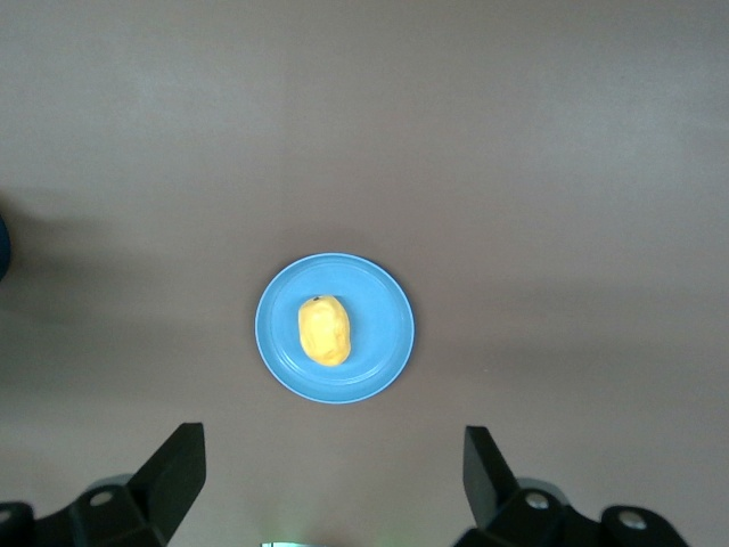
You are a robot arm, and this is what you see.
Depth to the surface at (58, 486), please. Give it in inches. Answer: 25.1 inches.
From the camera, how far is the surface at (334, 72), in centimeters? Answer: 50.5 centimeters.
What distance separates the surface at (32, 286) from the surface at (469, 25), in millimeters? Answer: 632 millimeters.
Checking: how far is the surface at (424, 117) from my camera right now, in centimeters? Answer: 51.4 centimeters.
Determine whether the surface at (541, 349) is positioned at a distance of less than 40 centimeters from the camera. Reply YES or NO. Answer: NO.
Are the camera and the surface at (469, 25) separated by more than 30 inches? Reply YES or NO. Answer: NO.
